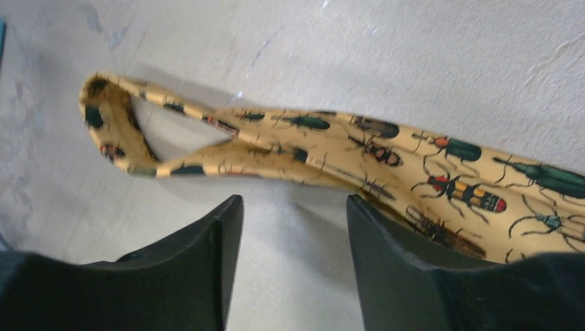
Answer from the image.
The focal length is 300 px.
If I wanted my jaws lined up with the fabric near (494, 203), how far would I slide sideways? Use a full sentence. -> The sideways correction needed to align the end effector with the fabric near (494, 203) is 8 cm to the right.
